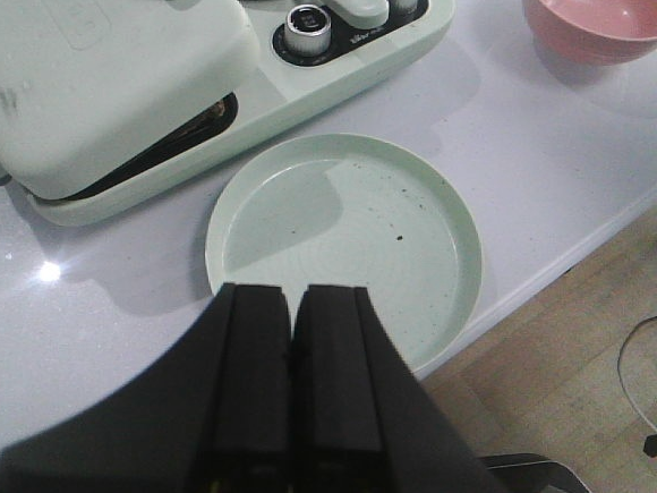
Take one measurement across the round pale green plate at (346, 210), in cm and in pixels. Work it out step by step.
Physical span ≈ 18.3 cm
Edge pixels: (226, 186), (479, 286)
Apparent span = √((479 − 226)² + (286 − 186)²) = 272 px
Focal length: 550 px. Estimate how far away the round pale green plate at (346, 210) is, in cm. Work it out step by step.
Distance = focal length × physical span ÷ apparent span = 550 × 18.3 ÷ 272 = 37.0 cm
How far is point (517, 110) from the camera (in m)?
0.463
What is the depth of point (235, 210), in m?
0.395
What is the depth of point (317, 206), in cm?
40.4
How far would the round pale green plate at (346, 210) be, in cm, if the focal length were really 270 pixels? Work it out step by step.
Distance = focal length × physical span ÷ apparent span = 270 × 18.3 ÷ 272 = 18.2 cm
